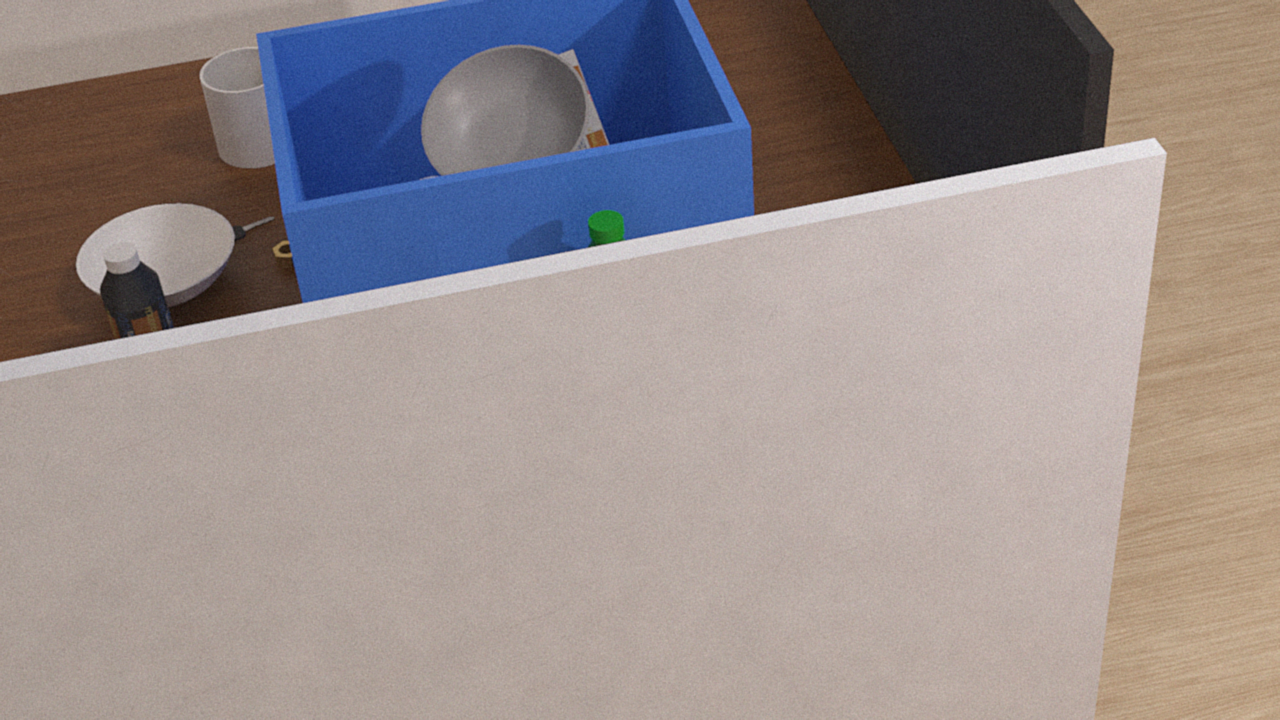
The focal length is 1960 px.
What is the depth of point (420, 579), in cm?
148.2
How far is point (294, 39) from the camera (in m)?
1.845
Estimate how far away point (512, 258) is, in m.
1.701
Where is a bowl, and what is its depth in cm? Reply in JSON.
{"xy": [504, 110], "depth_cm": 178.5}
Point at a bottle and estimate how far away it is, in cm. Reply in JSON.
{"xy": [132, 294], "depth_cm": 176.7}
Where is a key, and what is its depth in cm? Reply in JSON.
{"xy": [243, 230], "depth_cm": 197.8}
